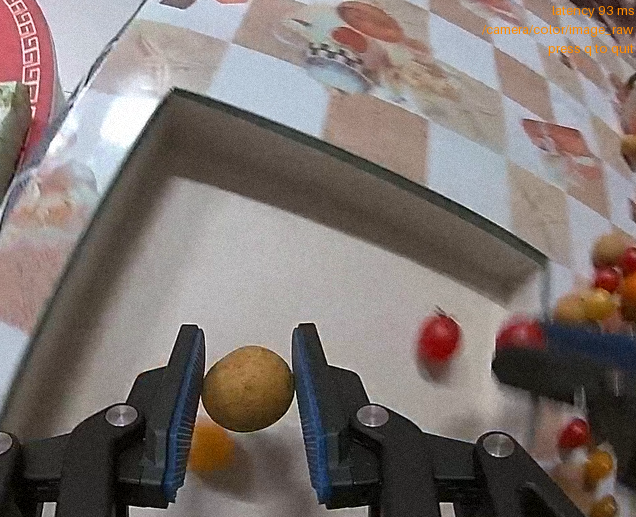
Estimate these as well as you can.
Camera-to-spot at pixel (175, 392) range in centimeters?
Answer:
About 8.8 cm
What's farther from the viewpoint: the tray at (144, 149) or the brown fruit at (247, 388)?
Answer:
The tray
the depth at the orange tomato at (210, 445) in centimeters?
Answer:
About 13.4 cm
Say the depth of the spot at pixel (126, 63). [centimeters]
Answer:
About 19.4 cm
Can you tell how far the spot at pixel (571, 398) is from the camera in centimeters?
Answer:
About 11.0 cm
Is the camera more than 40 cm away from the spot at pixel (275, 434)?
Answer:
No
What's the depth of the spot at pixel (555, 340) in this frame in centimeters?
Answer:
About 14.5 cm
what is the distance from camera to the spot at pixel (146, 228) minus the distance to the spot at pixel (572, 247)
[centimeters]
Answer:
About -9.4 cm
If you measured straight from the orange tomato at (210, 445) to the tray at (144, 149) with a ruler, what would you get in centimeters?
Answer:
About 11.9 cm
